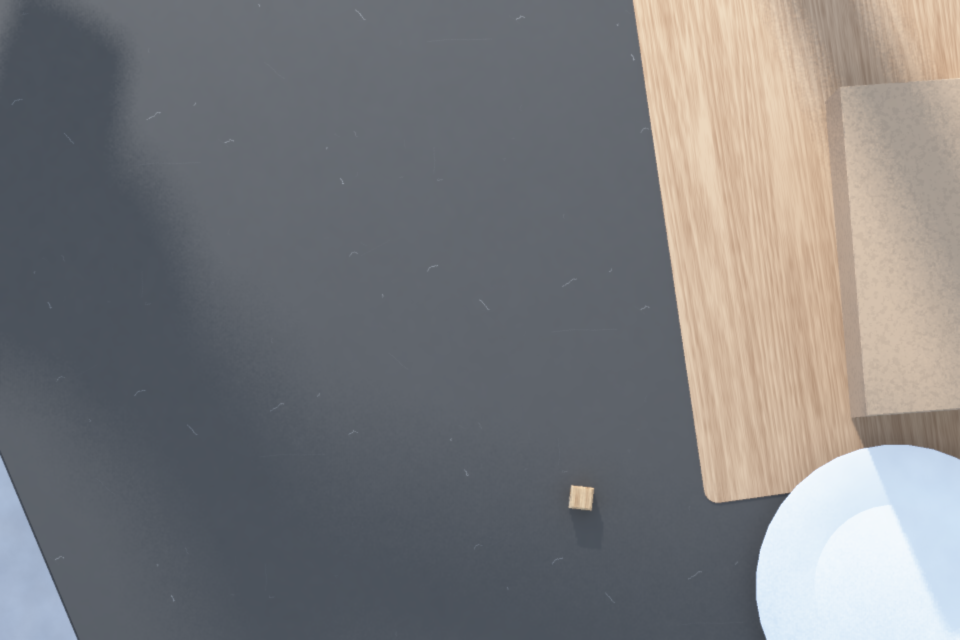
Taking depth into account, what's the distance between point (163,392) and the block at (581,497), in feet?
~1.1 feet
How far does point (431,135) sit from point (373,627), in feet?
~1.3 feet
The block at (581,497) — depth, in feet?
~7.3 feet
